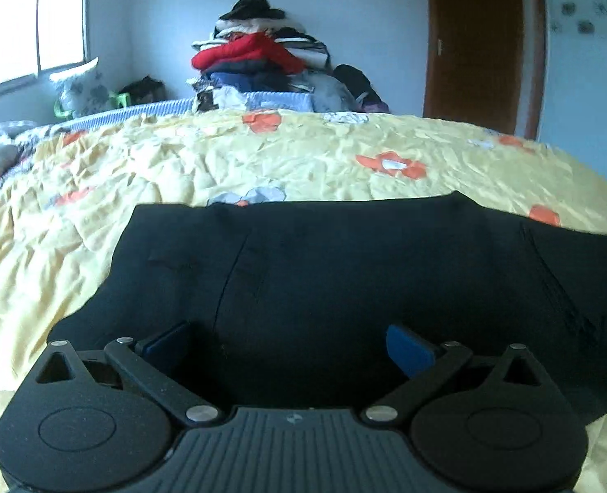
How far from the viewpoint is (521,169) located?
1.284ft

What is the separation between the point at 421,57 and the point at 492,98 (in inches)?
26.75

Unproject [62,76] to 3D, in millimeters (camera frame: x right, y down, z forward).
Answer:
(-1592, -1152, 1303)

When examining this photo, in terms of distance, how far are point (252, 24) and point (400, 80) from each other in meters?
1.201

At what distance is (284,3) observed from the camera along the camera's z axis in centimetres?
180.9

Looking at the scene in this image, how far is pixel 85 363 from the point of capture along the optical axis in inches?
2.78

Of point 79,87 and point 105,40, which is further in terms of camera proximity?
point 105,40

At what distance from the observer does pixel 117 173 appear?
1.181 feet

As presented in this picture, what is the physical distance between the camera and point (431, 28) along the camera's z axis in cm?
175.0

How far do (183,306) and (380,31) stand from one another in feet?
8.175

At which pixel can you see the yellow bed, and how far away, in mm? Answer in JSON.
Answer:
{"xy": [296, 162], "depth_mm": 364}

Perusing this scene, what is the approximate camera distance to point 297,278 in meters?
0.165

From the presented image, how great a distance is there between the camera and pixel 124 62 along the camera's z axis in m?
2.008

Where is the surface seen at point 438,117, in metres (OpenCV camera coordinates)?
(1.083, -1.035, 2.117)

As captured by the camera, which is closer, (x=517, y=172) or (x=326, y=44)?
(x=517, y=172)

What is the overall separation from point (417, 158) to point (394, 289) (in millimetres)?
298

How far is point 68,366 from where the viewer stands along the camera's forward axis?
0.216 feet

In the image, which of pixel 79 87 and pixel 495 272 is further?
pixel 79 87
